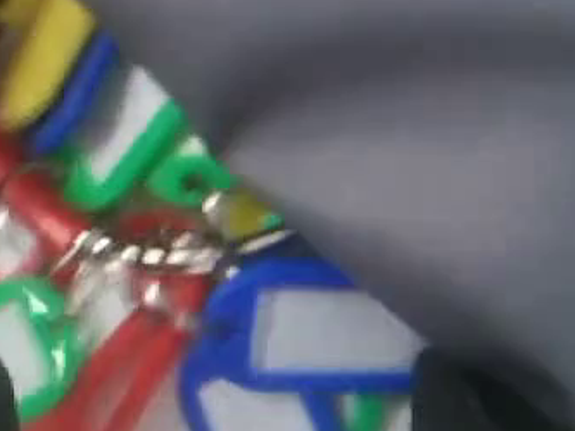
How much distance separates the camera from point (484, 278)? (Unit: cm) 10.4
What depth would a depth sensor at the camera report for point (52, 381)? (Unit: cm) 14.3
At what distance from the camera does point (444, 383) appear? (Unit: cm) 10.8
